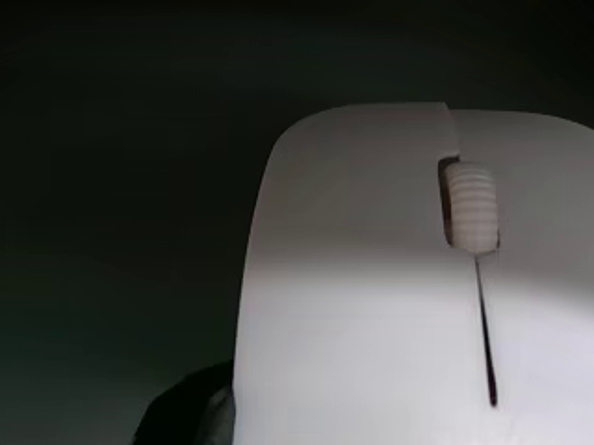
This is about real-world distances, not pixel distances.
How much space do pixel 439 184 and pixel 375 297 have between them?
0.80 inches

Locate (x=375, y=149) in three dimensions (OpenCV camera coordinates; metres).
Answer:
(0.011, -0.010, 0.105)

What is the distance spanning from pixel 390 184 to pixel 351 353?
27 millimetres

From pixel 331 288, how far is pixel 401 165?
2.4 cm

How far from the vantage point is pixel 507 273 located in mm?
85

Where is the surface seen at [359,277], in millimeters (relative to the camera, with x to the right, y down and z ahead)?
(7, 7, 87)

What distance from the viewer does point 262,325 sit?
85mm

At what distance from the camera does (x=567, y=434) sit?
0.07 meters

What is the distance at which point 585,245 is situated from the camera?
88 mm

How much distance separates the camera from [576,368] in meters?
0.08

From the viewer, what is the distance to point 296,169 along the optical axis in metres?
0.10

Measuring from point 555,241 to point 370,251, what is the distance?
23mm

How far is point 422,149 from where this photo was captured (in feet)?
0.34

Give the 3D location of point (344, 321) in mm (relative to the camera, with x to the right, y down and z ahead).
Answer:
(5, 11, 83)

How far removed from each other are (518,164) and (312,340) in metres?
0.04

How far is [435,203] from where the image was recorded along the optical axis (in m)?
0.09

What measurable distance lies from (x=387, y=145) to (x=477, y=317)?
0.03 m

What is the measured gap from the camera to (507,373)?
0.08 metres
